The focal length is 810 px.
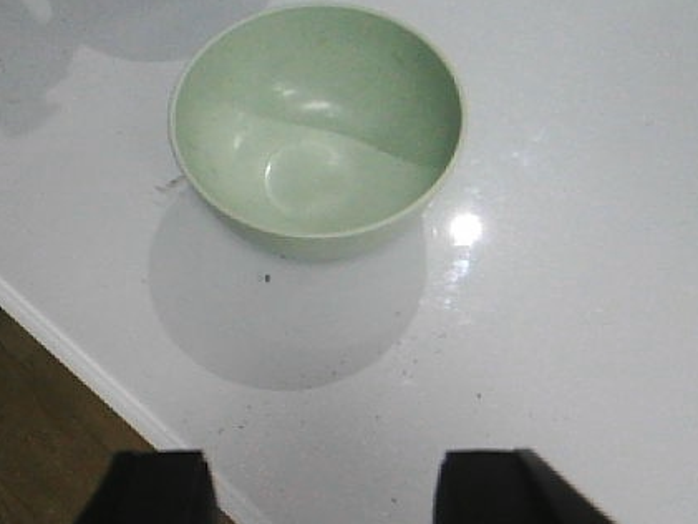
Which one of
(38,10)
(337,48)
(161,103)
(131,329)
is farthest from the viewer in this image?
(38,10)

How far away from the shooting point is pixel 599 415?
0.364m

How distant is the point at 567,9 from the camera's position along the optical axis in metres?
0.483

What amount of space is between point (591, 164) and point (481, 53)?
0.294ft

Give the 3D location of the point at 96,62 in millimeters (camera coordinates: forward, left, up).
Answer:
(455, 141, 111)

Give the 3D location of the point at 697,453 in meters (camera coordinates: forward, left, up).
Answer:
(0.357, -0.149, -0.082)

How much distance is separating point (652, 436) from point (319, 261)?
16.8cm

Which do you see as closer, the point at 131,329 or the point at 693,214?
the point at 131,329

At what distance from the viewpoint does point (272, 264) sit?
39.4 cm

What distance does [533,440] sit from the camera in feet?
1.173

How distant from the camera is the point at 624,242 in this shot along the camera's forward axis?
0.408 m

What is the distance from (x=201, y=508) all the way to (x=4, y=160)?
0.369 metres

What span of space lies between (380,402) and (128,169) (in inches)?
7.01

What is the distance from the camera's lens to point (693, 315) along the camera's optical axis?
389mm

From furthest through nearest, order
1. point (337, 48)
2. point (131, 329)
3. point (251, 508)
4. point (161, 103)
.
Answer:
1. point (161, 103)
2. point (337, 48)
3. point (131, 329)
4. point (251, 508)

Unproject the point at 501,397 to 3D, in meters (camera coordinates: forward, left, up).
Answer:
(0.366, -0.068, -0.060)

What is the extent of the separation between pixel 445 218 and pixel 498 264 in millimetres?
35

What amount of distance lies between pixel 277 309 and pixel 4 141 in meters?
0.177

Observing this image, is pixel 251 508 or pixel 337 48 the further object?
pixel 337 48

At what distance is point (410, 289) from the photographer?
390mm

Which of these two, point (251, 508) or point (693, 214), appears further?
point (693, 214)

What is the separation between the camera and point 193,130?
14.74 inches

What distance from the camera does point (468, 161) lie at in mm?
427
